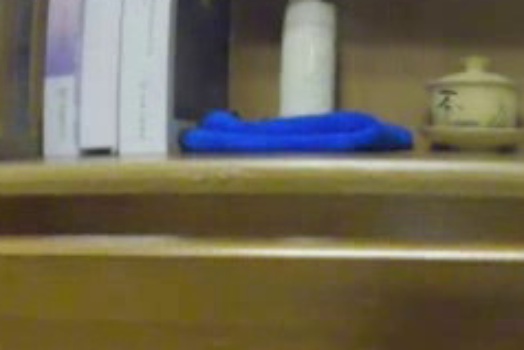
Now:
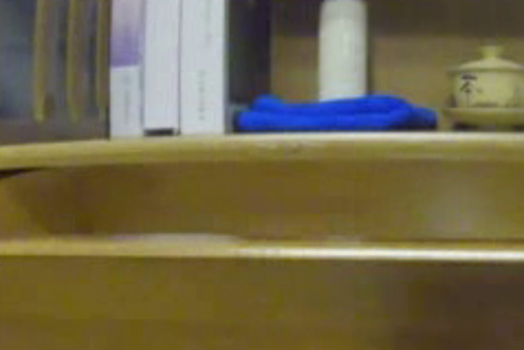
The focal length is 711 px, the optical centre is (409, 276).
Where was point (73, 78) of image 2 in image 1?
[8, 90]
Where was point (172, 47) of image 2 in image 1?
[112, 55]
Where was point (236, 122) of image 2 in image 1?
[183, 141]
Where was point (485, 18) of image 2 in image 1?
[467, 27]
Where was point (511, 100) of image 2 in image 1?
[495, 118]
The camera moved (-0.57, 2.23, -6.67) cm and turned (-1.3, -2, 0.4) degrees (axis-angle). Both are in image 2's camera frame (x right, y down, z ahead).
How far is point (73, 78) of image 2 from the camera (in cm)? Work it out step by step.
Match in image 1: (8, 90)
Lens distortion: too large to triangulate
Estimated depth: about 46.5 cm
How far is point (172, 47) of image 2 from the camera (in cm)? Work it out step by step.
Match in image 1: (112, 55)
Lens distortion: too large to triangulate
Estimated depth: about 49.6 cm
